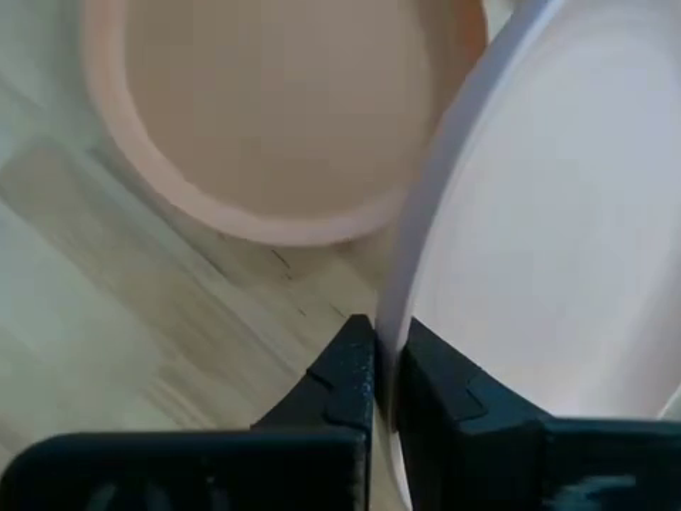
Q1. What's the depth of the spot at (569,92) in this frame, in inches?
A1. 4.7in.

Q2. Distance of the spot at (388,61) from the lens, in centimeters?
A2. 23.8cm.

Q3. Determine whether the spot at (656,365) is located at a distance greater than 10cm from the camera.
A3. Yes.

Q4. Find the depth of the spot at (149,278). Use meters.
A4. 0.226m.

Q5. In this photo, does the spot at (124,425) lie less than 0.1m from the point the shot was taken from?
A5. No.

